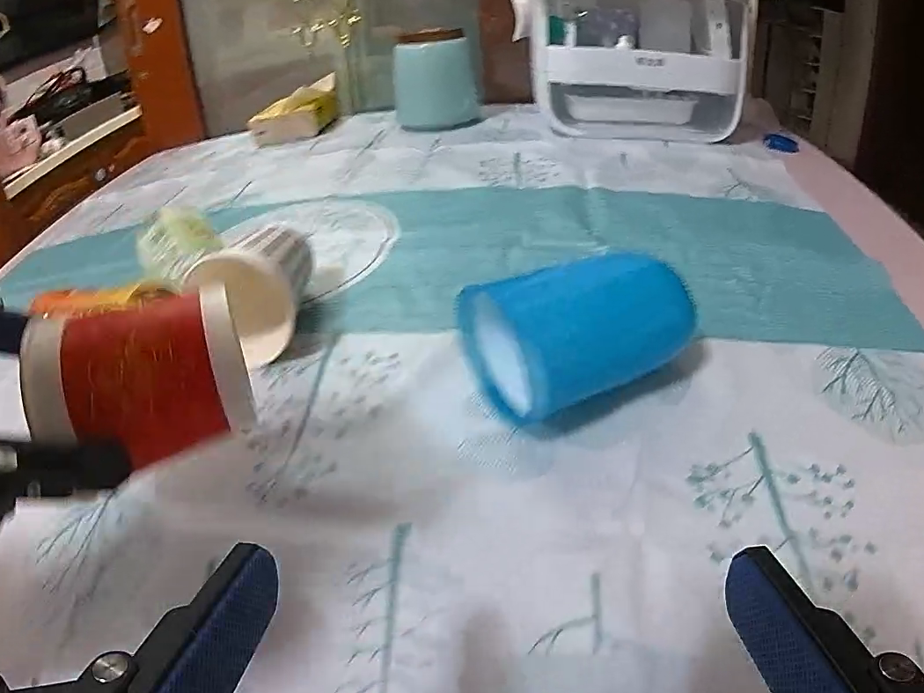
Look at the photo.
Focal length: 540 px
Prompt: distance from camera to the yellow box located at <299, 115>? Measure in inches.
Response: 25.8in

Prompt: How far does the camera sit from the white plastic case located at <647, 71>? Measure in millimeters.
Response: 521mm

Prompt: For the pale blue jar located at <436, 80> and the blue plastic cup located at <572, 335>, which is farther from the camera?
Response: the pale blue jar

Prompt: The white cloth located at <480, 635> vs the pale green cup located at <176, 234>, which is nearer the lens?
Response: the white cloth

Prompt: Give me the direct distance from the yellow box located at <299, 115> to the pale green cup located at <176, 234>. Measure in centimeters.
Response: 44.7cm

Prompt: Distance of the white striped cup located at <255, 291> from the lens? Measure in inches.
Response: 11.1in

